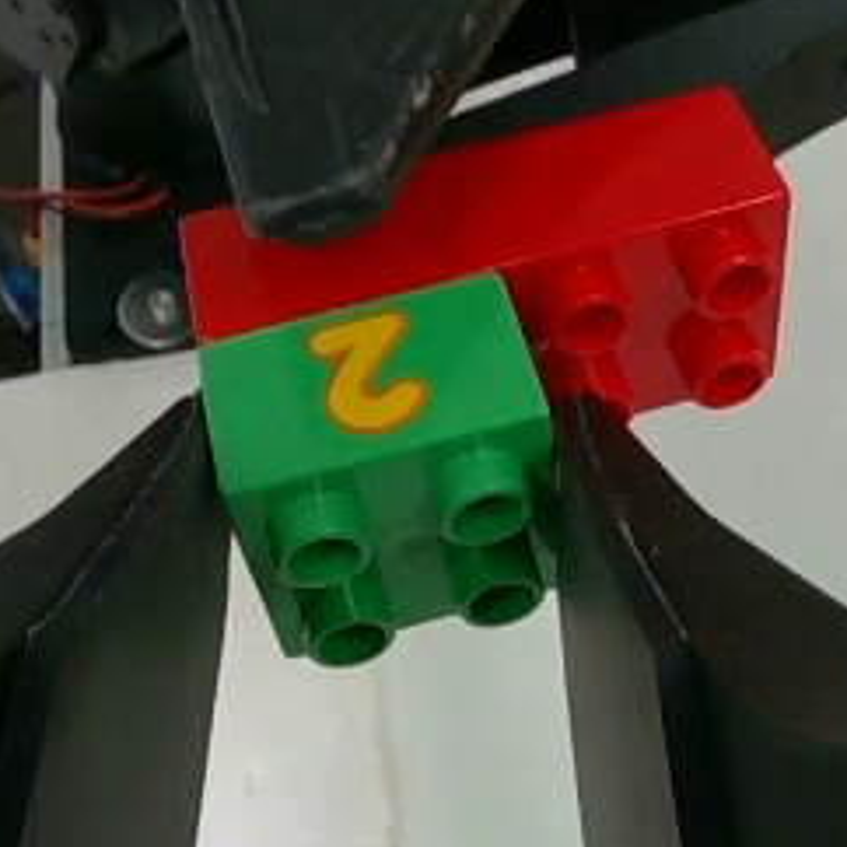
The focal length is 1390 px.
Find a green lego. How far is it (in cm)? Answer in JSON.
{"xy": [379, 428], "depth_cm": 12.9}
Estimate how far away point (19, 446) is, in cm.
44.6
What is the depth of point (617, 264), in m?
0.146
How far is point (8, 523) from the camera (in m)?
0.431
